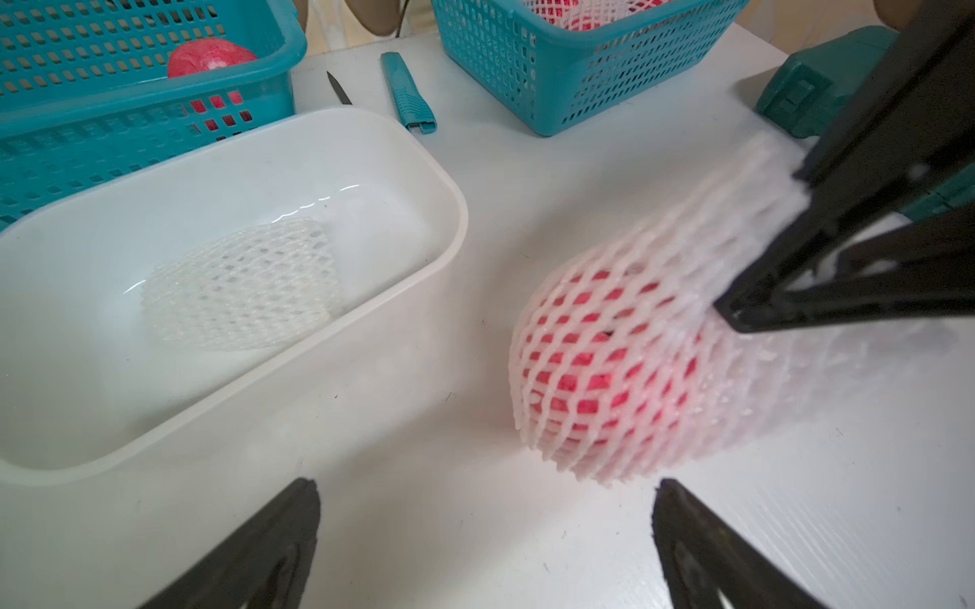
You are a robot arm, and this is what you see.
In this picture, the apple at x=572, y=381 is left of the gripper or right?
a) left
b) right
b
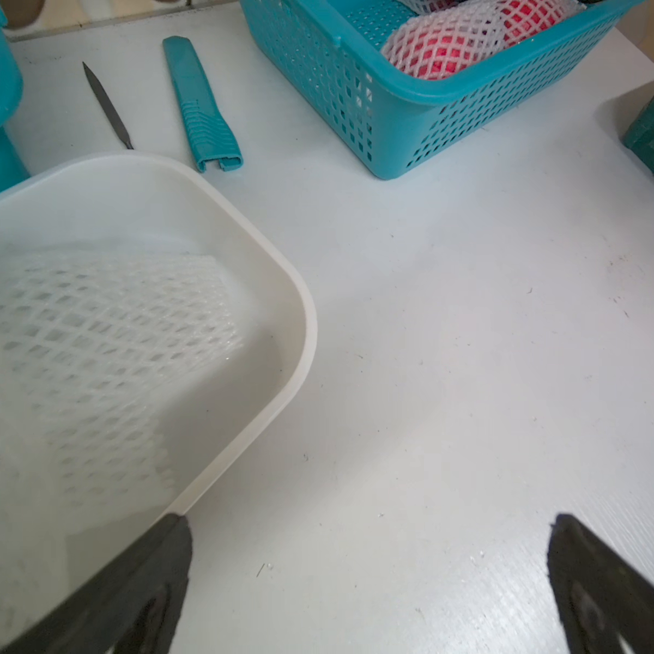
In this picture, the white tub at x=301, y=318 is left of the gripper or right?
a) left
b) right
a
